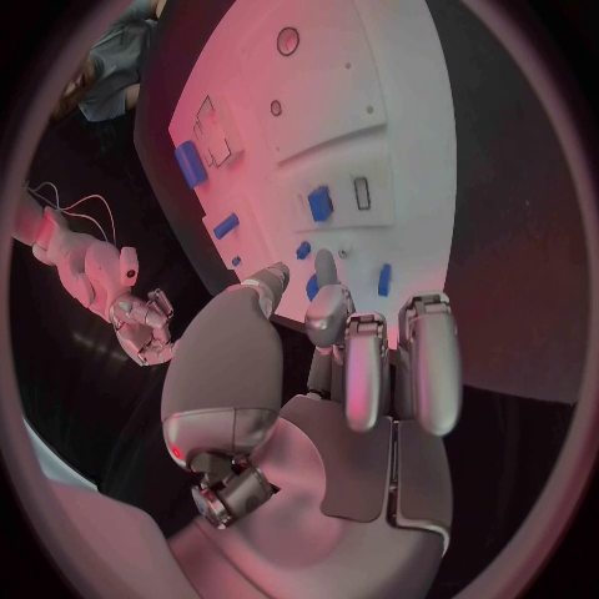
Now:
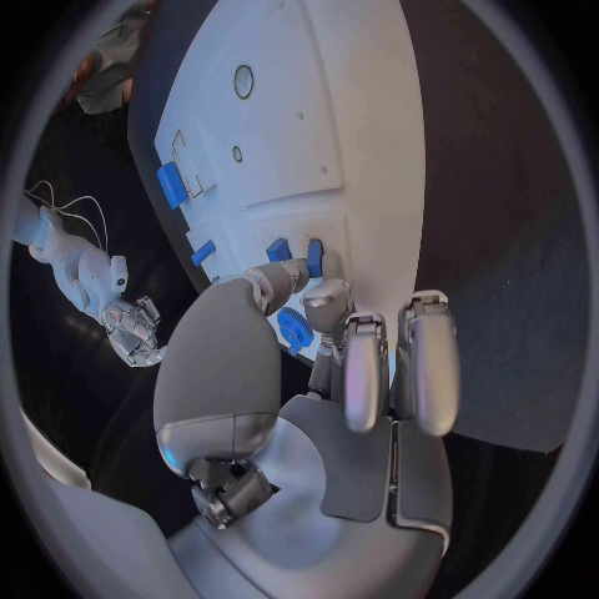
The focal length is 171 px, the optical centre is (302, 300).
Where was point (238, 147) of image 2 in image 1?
[278, 101]
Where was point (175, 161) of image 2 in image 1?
[195, 138]
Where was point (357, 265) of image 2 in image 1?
[400, 202]
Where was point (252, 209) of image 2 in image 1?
[287, 165]
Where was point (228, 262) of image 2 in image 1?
[252, 236]
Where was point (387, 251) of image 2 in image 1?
[428, 182]
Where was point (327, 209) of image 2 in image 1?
[371, 148]
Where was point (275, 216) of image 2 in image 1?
[314, 165]
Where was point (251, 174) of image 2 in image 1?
[291, 124]
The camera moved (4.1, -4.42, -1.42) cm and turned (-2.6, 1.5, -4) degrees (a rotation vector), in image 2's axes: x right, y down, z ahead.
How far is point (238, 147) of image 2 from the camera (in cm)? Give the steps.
In image 1: (278, 101)
Lens distortion: too large to triangulate
Depth: about 12.2 cm
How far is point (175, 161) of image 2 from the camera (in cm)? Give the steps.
In image 1: (195, 138)
Lens distortion: too large to triangulate
Depth: about 18.0 cm
